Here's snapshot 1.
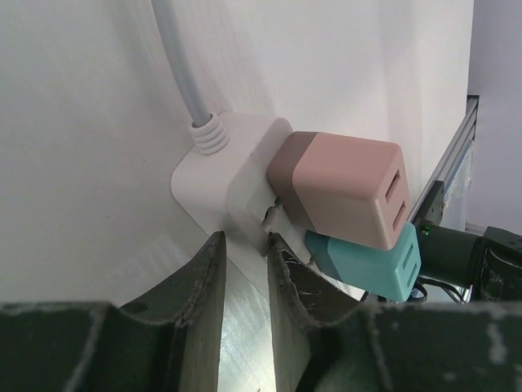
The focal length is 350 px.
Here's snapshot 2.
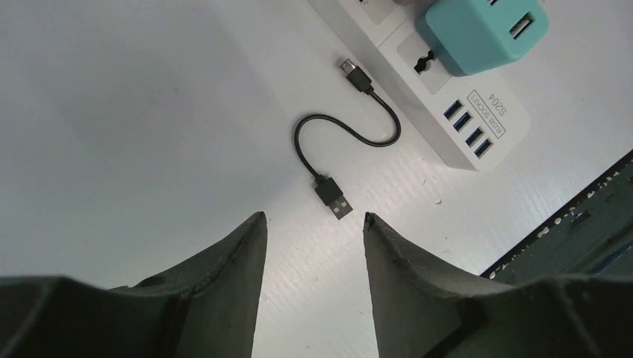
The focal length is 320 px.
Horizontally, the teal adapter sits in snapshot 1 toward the right.
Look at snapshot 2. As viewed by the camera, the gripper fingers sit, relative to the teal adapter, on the left.
